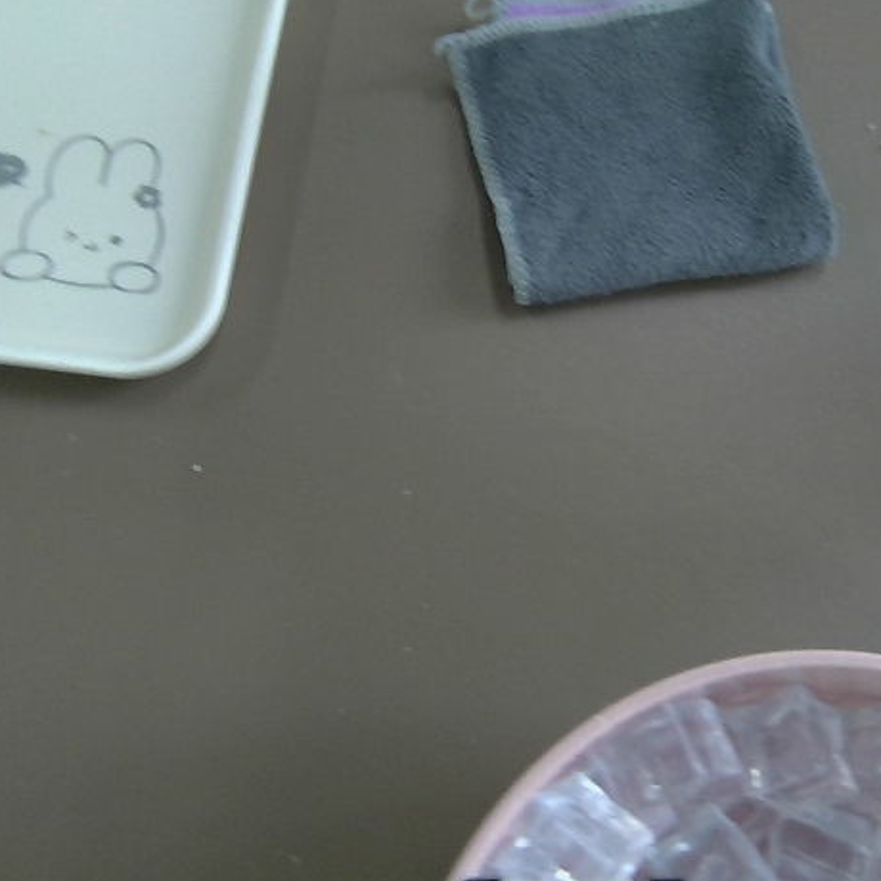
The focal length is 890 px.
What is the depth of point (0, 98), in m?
0.352
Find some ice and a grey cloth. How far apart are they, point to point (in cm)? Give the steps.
Ice: pixel (711, 855), depth ≈ 23.0 cm
Grey cloth: pixel (638, 140), depth ≈ 33.9 cm
Gap across the image ≈ 22.3 cm
Depth gap = 33.9 − 23.0 = 10.9 cm
Total distance = √(gap across the image² + depth gap²) = √(22.3² + 10.9²) = 24.8 cm
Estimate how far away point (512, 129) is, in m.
0.340
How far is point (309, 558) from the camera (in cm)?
30.7
